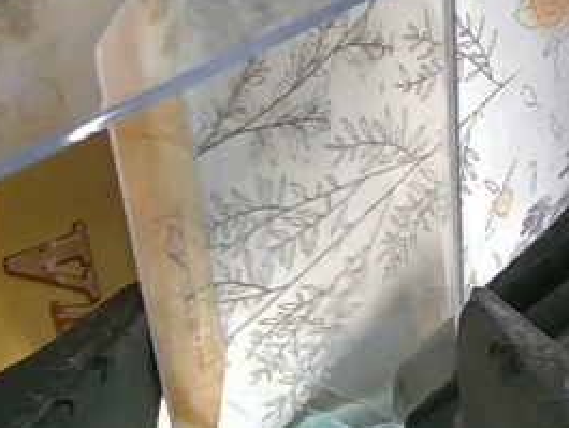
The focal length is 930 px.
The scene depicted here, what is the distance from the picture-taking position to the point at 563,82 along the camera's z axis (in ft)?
0.973

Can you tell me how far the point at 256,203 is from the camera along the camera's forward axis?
20.3cm

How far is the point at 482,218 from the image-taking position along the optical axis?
0.916 feet

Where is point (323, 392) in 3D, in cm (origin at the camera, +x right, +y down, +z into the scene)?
(1.0, 4.6, 24.0)

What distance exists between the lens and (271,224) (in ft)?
0.686

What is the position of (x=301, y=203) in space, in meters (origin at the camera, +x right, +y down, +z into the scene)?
(0.004, -0.003, 0.215)

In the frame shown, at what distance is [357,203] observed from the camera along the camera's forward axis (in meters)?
0.230

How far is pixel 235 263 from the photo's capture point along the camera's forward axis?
0.664 feet

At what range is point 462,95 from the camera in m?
0.253

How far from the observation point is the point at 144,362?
5.39 inches

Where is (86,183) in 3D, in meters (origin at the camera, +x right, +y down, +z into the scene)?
(-0.033, -0.005, 0.157)

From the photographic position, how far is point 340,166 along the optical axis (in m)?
0.221
